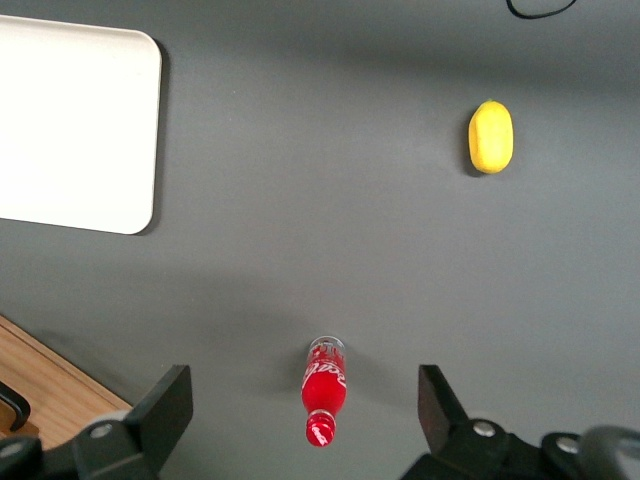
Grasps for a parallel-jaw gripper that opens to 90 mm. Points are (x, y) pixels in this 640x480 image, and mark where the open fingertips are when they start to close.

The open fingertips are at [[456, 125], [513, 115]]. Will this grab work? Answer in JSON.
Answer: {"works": true}

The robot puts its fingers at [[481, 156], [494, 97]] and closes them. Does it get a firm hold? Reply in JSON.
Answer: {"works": false, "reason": "finger_hits_object"}

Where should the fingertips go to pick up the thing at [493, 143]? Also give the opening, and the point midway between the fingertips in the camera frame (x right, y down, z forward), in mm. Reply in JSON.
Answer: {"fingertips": [[457, 139], [515, 137]], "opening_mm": 74, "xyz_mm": [207, -131, 491]}

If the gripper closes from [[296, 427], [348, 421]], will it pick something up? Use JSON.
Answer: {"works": true}

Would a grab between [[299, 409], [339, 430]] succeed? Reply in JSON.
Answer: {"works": true}

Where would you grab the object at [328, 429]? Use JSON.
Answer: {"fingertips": [[299, 409], [344, 417]]}

